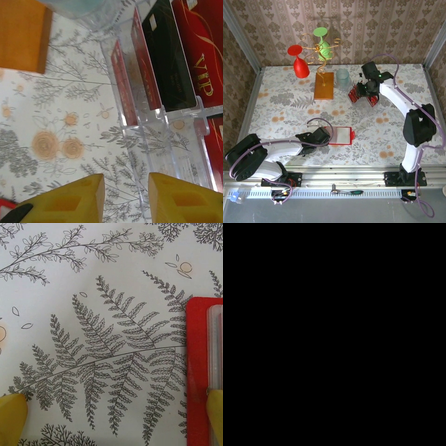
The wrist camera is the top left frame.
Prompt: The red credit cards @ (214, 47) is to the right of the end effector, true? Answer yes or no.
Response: yes

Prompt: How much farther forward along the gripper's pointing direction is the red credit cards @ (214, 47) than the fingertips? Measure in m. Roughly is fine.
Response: 0.05 m

